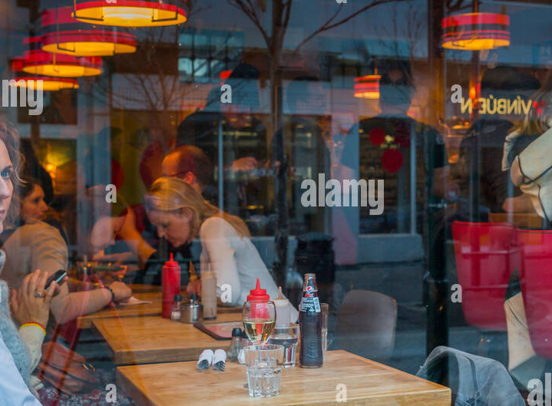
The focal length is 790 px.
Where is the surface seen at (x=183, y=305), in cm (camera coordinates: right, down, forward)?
(-35, 39, 307)

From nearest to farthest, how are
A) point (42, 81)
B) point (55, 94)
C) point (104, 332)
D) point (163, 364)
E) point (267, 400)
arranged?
point (267, 400), point (163, 364), point (104, 332), point (42, 81), point (55, 94)

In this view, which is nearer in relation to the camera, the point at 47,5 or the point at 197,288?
the point at 197,288

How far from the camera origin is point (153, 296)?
3679 mm

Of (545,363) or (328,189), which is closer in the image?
(545,363)

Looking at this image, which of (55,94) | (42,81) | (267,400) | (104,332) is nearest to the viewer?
(267,400)

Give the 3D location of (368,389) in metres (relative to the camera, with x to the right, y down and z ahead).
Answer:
(0.23, 0.46, 1.94)

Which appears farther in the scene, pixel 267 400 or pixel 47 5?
pixel 47 5

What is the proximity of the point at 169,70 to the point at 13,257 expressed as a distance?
23.4ft

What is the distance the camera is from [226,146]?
11369mm

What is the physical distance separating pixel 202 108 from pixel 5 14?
277 cm

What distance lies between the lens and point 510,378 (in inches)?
64.2

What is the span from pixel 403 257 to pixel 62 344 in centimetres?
780

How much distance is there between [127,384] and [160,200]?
1.59 m

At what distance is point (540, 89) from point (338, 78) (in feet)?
28.1

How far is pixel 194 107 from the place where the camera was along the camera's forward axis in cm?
1087

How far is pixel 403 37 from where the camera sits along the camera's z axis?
11256 millimetres

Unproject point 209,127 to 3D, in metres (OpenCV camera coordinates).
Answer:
(-0.92, -1.06, 11.24)

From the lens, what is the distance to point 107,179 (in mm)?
10960

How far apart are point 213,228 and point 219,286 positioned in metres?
0.31

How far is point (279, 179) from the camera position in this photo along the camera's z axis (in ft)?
20.5

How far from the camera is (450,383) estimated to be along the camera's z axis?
180 cm

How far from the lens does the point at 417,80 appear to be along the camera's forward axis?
11327mm
